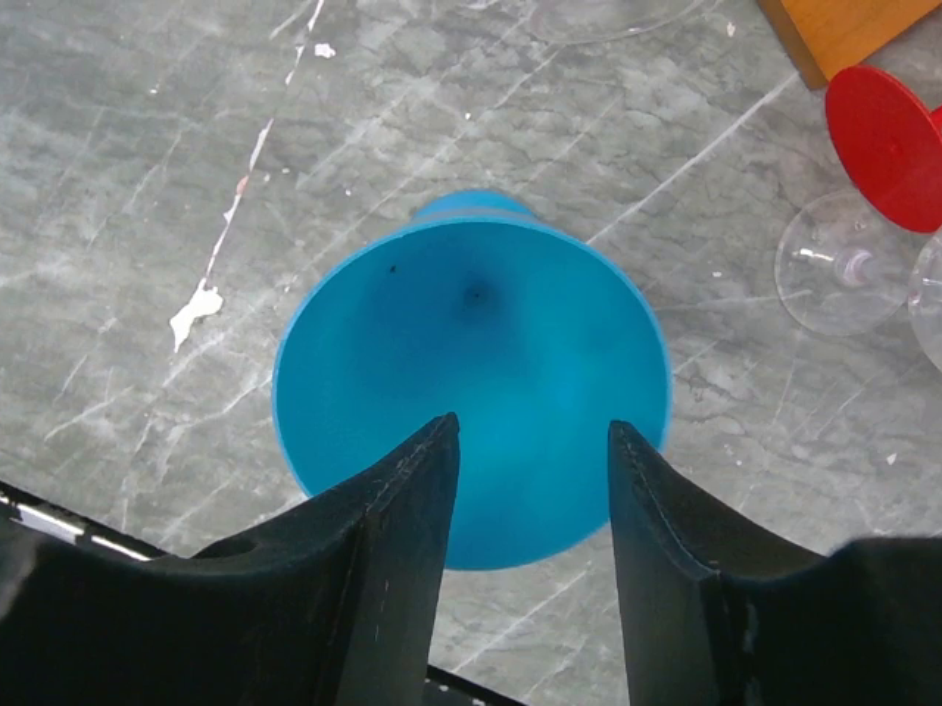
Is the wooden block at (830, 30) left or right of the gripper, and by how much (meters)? 0.119 m to the right
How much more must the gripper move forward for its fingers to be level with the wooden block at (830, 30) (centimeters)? 18.9 cm
